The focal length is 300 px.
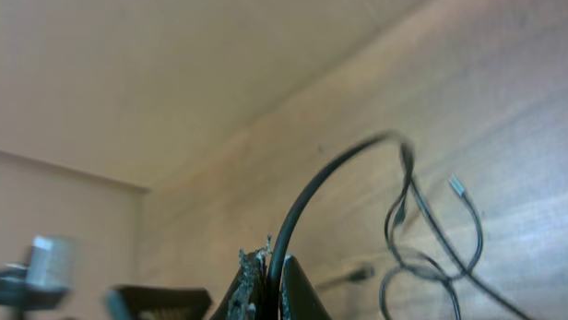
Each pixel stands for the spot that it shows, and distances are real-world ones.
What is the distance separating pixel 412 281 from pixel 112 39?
60.3 cm

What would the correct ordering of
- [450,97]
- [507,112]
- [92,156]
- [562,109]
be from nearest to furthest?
[562,109] < [507,112] < [450,97] < [92,156]

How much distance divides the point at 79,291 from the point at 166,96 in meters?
0.584

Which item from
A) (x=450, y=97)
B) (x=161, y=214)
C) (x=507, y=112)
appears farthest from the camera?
(x=161, y=214)

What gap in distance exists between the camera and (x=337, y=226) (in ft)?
1.682

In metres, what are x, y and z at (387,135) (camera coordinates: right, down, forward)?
(0.172, -0.041, 0.498)

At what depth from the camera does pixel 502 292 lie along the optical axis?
1.162 feet

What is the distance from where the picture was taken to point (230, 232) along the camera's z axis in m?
0.679

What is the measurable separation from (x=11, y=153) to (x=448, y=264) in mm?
947

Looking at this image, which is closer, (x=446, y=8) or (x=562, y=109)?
(x=562, y=109)

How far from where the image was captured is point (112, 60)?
52.9 centimetres

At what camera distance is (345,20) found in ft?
1.767

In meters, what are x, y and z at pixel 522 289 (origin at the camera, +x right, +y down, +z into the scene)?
(0.273, 0.148, 0.344)

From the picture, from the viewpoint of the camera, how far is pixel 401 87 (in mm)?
505

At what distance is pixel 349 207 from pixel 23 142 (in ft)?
2.446

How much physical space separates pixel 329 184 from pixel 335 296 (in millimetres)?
186

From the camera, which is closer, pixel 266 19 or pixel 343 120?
pixel 266 19

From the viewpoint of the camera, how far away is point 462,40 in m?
0.461

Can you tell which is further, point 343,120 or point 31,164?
point 31,164

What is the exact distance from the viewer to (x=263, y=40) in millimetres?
547

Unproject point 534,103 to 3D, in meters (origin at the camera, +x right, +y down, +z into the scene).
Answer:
(0.319, -0.072, 0.382)

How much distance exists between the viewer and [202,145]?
2.620 feet

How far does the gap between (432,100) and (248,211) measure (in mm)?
421
